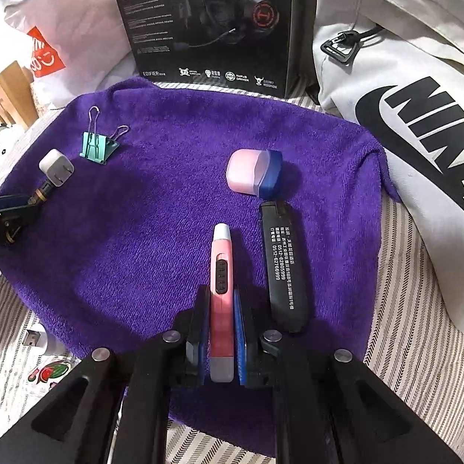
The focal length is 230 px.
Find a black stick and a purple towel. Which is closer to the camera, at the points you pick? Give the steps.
Black stick: at (282, 267), depth ≈ 12.1 cm
Purple towel: at (151, 241), depth ≈ 14.8 cm
Compare the depths: 12.1 < 14.8
Closer: black stick
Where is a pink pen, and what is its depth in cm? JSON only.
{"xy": [221, 289], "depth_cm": 11.4}
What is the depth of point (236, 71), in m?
0.210
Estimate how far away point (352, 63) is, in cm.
12.3
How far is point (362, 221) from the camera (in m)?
0.112
